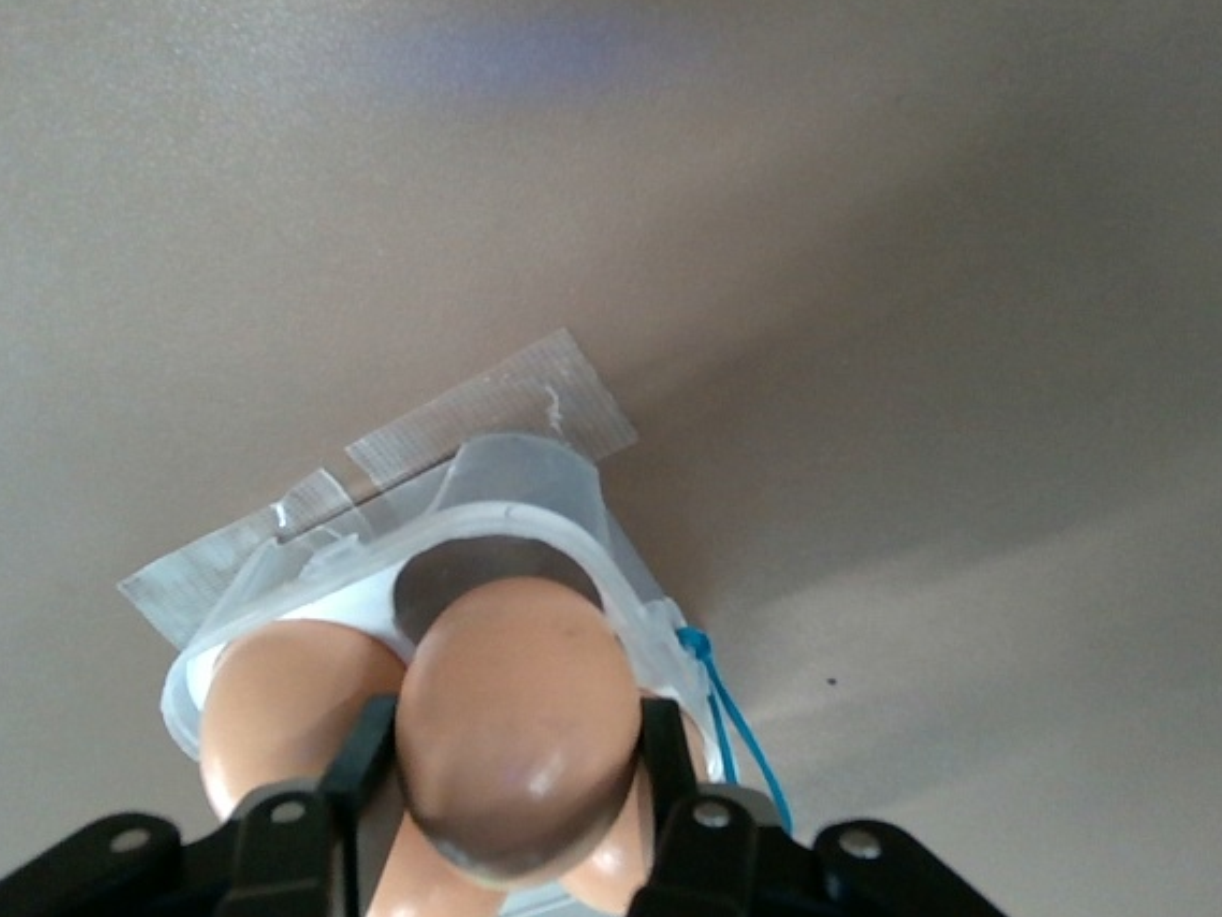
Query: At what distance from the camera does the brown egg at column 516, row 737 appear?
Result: around 12.8 centimetres
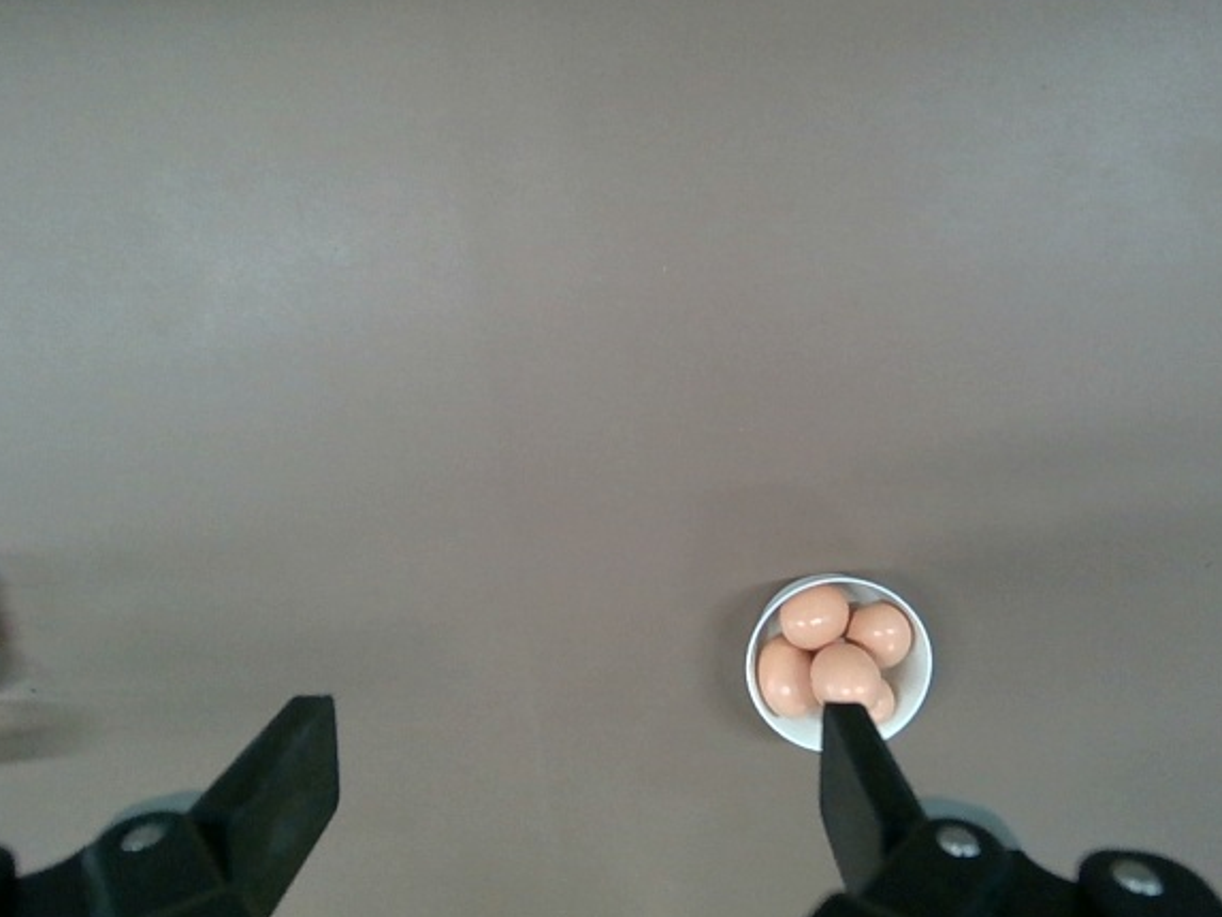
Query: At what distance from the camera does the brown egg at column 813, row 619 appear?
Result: around 52.1 centimetres
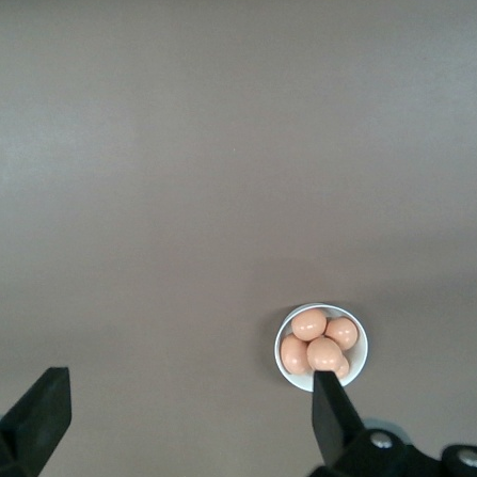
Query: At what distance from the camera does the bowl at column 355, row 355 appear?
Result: around 53.8 centimetres
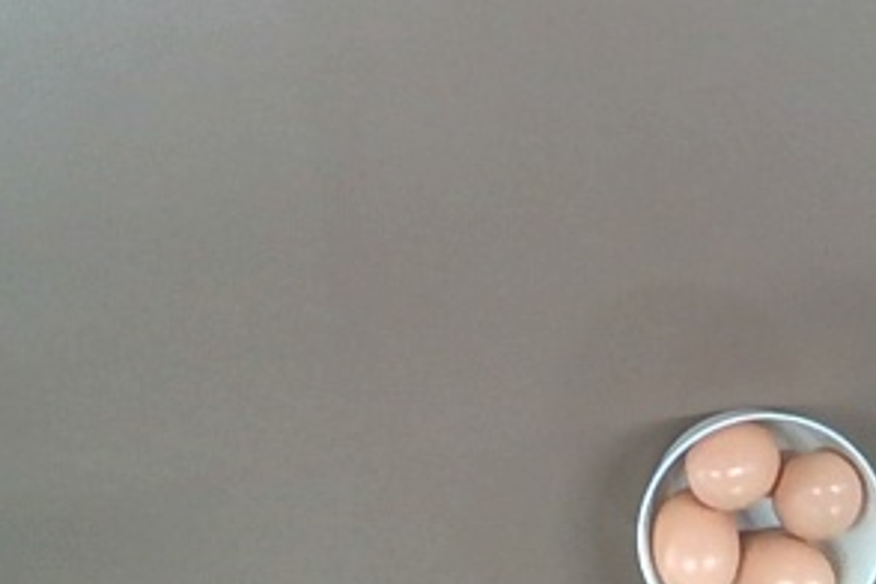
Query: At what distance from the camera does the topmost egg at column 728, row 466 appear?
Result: around 53.7 centimetres
